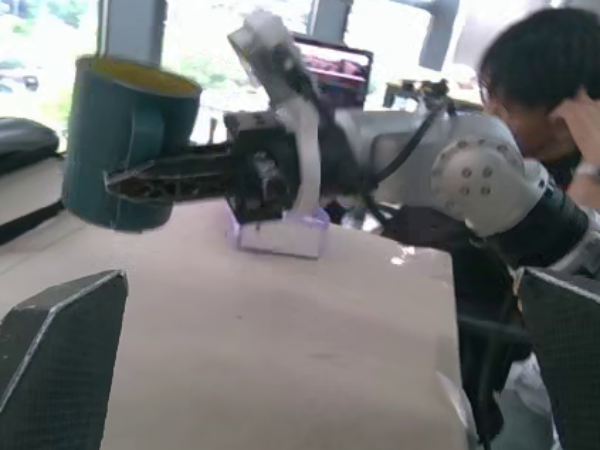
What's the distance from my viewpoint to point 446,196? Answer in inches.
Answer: 14.3
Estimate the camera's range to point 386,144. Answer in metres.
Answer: 0.350
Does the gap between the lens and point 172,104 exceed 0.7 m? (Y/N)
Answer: N.
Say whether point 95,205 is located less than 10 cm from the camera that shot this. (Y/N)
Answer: N.
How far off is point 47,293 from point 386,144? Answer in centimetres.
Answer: 29.0
